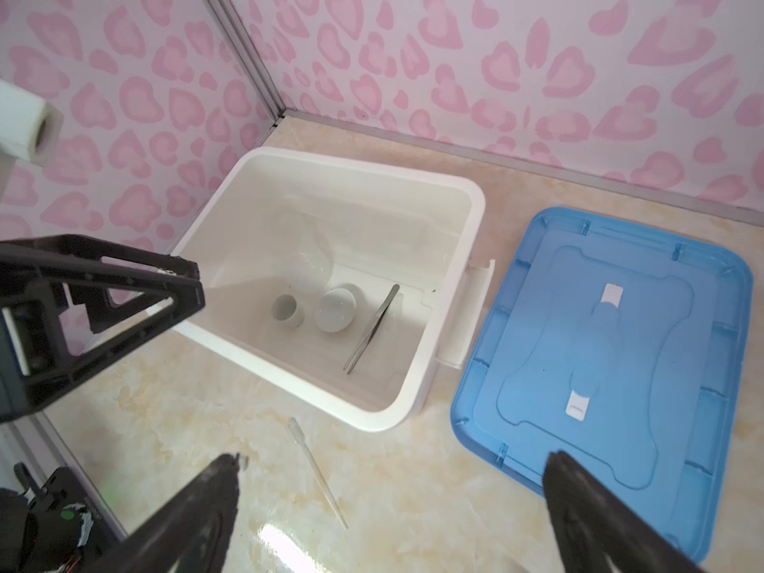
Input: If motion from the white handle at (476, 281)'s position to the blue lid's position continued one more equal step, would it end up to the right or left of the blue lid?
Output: Right.
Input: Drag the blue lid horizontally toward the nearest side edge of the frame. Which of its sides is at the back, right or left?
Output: Left.
